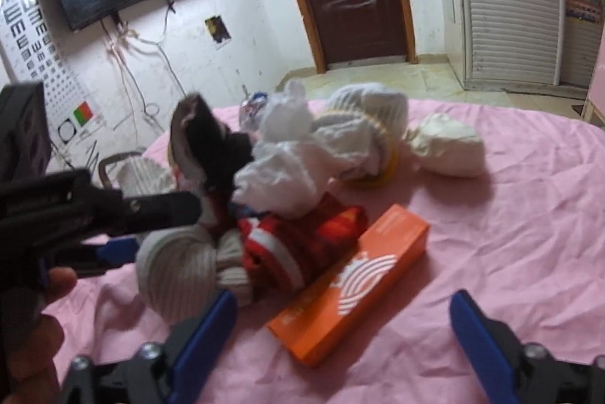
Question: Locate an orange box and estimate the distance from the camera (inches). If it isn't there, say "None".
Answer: <351, 288>, 4.8 inches

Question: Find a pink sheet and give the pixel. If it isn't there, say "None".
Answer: <498, 251>

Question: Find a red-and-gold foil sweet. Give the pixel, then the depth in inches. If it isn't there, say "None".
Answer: None

